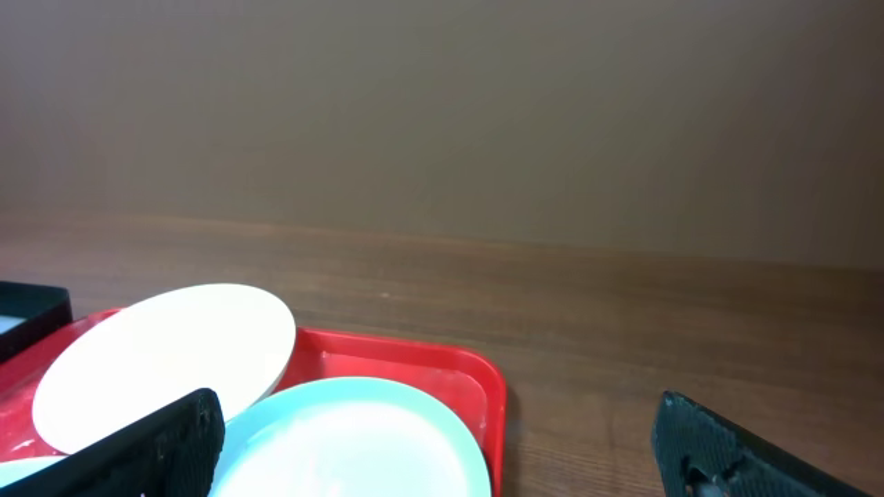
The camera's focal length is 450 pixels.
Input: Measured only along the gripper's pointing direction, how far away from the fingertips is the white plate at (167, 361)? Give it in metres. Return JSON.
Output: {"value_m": 0.236}
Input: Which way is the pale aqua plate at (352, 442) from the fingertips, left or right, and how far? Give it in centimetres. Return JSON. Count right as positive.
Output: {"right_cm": -6.0}
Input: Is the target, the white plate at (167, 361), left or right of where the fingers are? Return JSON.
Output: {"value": "left"}
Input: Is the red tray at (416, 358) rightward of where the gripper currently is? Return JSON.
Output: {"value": false}
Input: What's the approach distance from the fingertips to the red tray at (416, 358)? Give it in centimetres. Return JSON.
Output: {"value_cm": 24.0}
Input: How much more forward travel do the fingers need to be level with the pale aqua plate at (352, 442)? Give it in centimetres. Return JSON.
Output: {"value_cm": 15.4}
